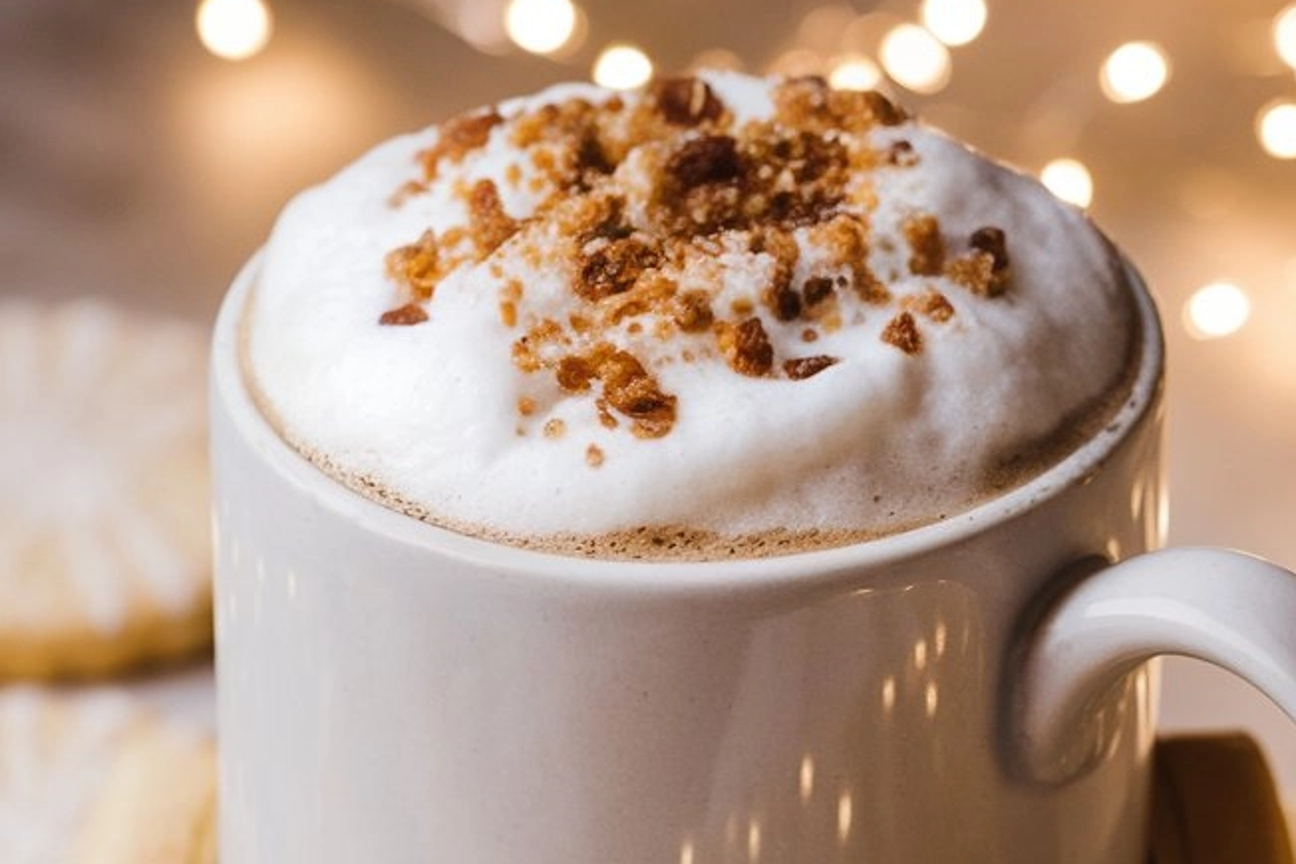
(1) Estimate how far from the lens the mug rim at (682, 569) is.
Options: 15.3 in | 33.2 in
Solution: 15.3 in
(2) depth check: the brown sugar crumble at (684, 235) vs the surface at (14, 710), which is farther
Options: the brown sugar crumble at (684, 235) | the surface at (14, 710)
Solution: the surface at (14, 710)
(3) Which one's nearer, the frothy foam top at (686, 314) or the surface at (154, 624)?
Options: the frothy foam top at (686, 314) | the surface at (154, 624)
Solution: the frothy foam top at (686, 314)
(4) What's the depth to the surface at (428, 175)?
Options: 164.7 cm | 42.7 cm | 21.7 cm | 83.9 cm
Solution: 42.7 cm
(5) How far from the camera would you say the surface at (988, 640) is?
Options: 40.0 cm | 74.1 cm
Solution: 40.0 cm
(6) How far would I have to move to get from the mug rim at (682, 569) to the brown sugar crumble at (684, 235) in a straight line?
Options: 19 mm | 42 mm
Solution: 42 mm
